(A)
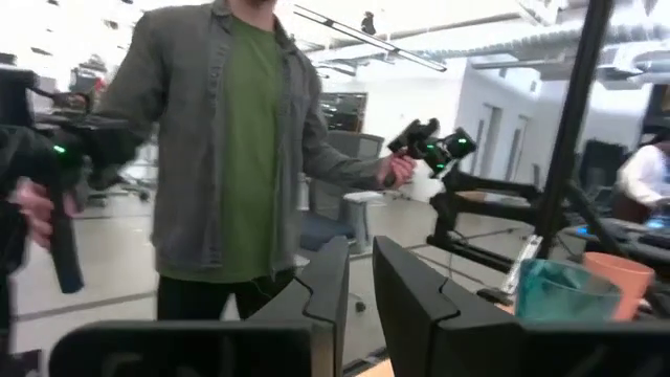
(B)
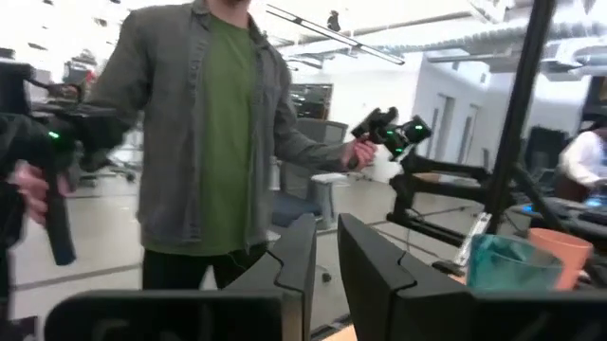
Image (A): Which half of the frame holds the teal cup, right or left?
right
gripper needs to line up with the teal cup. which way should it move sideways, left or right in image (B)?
right
